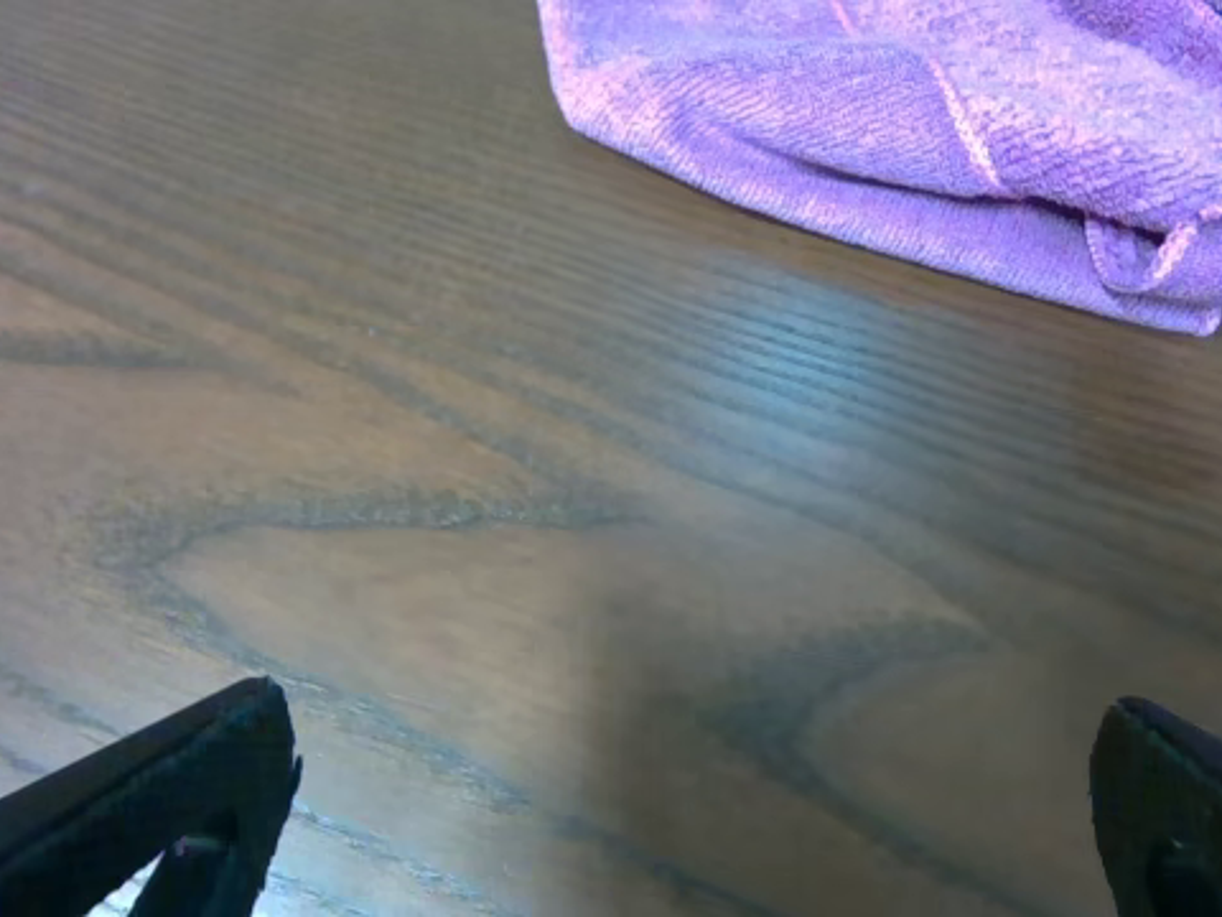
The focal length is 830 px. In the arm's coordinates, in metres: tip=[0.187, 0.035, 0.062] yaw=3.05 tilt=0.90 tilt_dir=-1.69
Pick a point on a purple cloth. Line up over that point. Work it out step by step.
Purple cloth: pixel (1106, 154)
Spot straight below the gripper: (675, 804)
Error right in the image: about 0.096 m
Error up in the image: about 0.136 m
Image right, in the arm's axes = (cos(yaw), sin(yaw)) = (cos(3.05), sin(3.05)) = (-0.996, 0.091)
Image up, in the arm's axes = (-sin(yaw), cos(yaw)) = (-0.091, -0.996)
Move = error right * image right + error up * image up = 0.096 * (-0.996, 0.091) + 0.136 * (-0.091, -0.996) = (-0.108, -0.127) m
New position = tip + move = (0.187, 0.035) + (-0.108, -0.127) = (0.079, -0.092) m
Length of the move = sqrt((-0.108)^2 + (-0.127)^2) = 0.167 m
Lined up before the move (within 0.02 m)? 0.167 >= 0.02, so no
